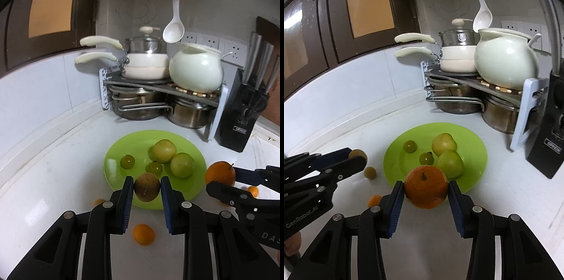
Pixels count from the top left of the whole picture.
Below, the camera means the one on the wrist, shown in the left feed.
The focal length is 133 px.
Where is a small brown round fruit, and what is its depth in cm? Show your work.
Pixel: (147, 187)
Edges: (147, 172), (147, 202)
Size in pixels = 202 - 172 = 30 px
Physical size ≈ 2.8 cm
Depth = focal length · physical size / size in pixels = 133 · 2.8 / 30 = 12.4 cm
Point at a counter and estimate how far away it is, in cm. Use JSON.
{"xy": [73, 179], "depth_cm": 25.0}
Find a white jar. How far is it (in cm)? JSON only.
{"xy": [196, 67], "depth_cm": 25.5}
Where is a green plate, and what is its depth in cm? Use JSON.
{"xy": [127, 149], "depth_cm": 31.7}
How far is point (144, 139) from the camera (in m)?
0.345
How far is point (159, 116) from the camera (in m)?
0.475
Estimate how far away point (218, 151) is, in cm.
33.9
